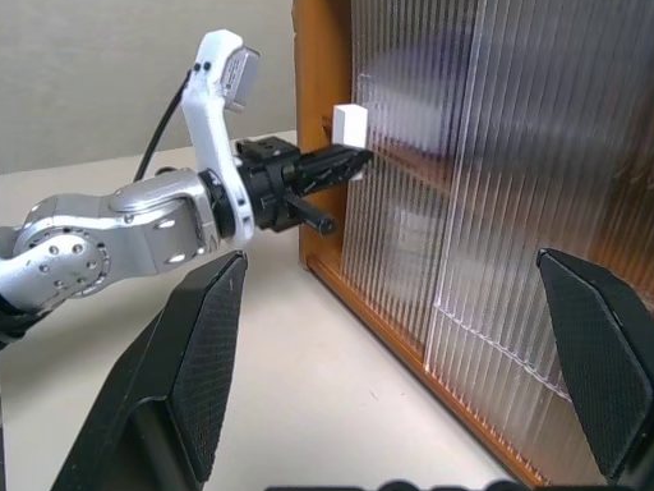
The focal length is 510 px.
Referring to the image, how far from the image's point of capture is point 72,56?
2.862ft

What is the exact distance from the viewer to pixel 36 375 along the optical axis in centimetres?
34.5

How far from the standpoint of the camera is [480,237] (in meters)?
0.26

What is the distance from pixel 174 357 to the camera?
0.244ft

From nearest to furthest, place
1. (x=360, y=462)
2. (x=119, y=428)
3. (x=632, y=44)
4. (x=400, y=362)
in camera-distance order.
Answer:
1. (x=119, y=428)
2. (x=632, y=44)
3. (x=360, y=462)
4. (x=400, y=362)

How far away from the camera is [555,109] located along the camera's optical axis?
0.20 m

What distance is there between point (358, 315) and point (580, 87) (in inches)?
9.52

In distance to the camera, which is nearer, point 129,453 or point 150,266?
point 129,453

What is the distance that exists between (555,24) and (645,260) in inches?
3.93

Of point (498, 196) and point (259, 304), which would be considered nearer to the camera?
point (498, 196)

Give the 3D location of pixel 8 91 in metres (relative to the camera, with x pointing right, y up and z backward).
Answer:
(-0.537, 0.260, -0.866)

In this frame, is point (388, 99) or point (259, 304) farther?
point (259, 304)

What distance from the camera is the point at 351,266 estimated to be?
0.39 meters

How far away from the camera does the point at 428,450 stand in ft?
0.95

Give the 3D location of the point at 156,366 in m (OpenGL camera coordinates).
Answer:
(-0.024, -0.017, -0.073)

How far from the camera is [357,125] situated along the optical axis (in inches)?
12.65

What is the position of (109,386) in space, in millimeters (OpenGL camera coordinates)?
(-30, -20, -72)

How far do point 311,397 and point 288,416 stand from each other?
0.02 metres

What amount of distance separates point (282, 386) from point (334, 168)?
5.73 inches

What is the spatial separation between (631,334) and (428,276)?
0.750ft

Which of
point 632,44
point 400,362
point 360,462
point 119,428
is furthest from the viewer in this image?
point 400,362

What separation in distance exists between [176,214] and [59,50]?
0.75 meters

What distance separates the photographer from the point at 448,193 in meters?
0.27
